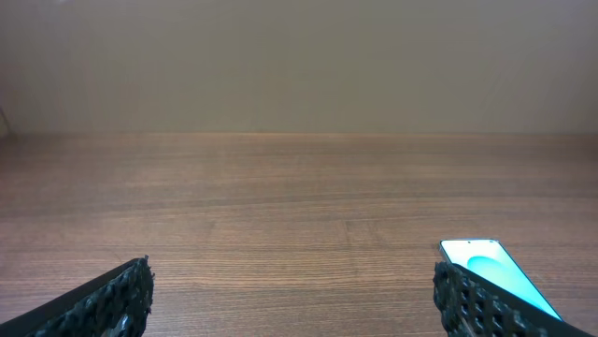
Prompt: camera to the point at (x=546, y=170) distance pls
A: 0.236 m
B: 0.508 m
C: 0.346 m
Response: B: 0.508 m

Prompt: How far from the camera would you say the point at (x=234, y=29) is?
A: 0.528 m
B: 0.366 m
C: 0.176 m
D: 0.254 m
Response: A: 0.528 m

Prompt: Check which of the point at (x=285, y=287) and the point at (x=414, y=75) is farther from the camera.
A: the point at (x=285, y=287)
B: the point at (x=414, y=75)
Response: B: the point at (x=414, y=75)

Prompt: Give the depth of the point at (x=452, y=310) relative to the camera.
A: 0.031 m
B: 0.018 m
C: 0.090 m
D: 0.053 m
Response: C: 0.090 m

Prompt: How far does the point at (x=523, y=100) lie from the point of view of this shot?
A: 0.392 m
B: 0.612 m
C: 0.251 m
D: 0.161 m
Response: B: 0.612 m

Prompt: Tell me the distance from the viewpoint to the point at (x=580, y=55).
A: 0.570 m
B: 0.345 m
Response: A: 0.570 m

